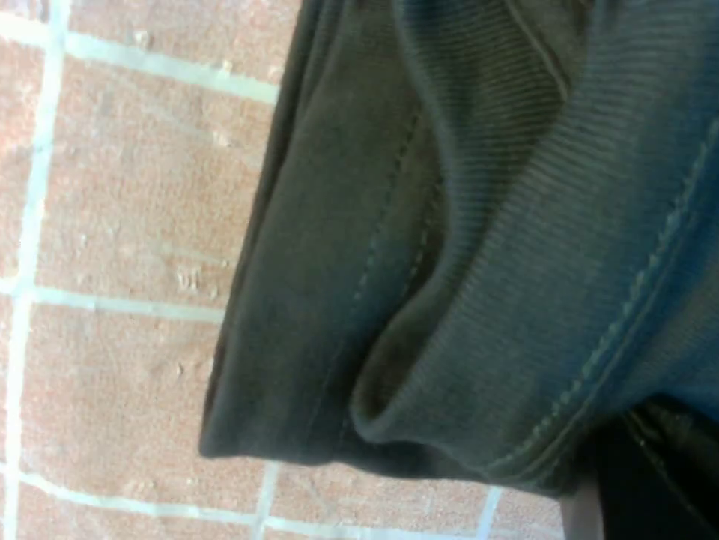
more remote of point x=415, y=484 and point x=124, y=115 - Point x=415, y=484.
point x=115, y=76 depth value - 106 mm.
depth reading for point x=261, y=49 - 106 mm.
